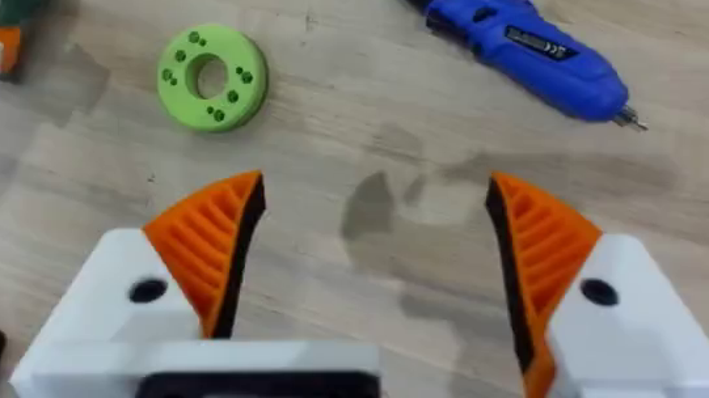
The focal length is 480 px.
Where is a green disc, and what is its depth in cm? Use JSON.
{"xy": [210, 76], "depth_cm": 40.2}
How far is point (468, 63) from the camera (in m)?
0.375
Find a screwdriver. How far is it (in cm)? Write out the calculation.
Location: (499, 28)
Edge pixels: (496, 68), (535, 7)
Span in pixels = √((535 − 496)² + (68 − 7)²) = 72 px
Real span ≈ 4.9 cm
Depth = focal length × real span / span in pixels = 480 × 4.9 / 72 = 32.7 cm
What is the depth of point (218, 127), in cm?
38.4
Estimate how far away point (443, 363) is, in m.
0.369
